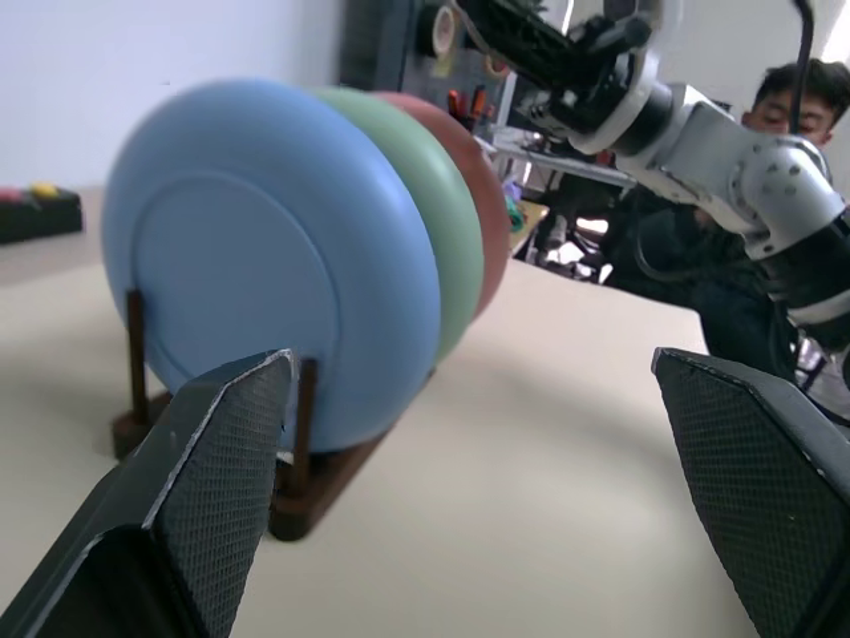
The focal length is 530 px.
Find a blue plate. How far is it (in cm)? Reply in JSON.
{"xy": [263, 229], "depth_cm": 20.7}
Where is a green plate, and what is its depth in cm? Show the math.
Pixel: (420, 160)
Edge pixels: (371, 96), (471, 318)
Span in the image = sqrt((471 - 371)^2 + (318 - 96)^2) = 243 px
Real span ≈ 12.8 cm
Depth = focal length * real span / span in the image = 530 * 12.8 / 243 = 27.9 cm
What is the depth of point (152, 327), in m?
0.249
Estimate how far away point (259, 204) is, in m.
0.203
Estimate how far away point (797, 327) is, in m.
0.330
